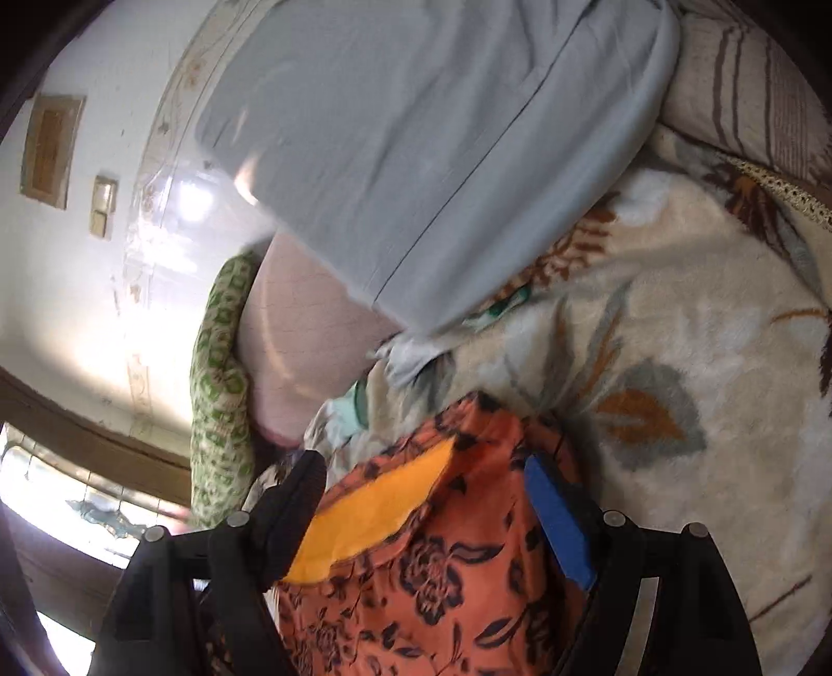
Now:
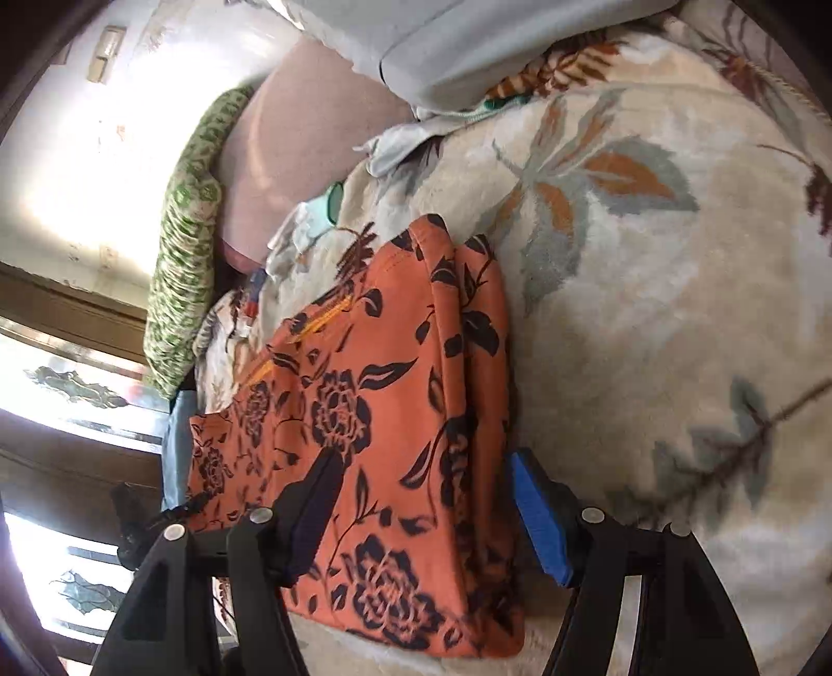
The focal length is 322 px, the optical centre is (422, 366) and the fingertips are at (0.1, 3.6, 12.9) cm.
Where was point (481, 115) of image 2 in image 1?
[486, 323]
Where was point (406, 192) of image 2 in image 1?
[429, 409]
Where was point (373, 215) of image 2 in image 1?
[402, 430]
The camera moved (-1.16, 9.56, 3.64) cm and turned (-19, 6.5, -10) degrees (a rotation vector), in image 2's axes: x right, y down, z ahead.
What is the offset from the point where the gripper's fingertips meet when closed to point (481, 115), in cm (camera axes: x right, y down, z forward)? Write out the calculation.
In image 1: (486, 323)
Lens distortion: too large to triangulate
Depth by eye: about 20.1 cm
Right of the camera: about 4.8 cm
Down from the camera: about -20.6 cm
Offset = (right, down, depth) - fingertips = (4.8, -20.6, 20.1) - (0.1, 3.6, 12.9) = (4.7, -24.2, 7.2) cm
Between the fingers? no
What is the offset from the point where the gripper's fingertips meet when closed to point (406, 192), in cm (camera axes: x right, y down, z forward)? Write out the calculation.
In image 1: (429, 409)
Lens distortion: too large to triangulate
Depth by eye: about 25.3 cm
Right of the camera: about -1.4 cm
Down from the camera: about -15.4 cm
Offset = (right, down, depth) - fingertips = (-1.4, -15.4, 25.3) - (0.1, 3.6, 12.9) = (-1.5, -19.0, 12.4) cm
Between the fingers? no
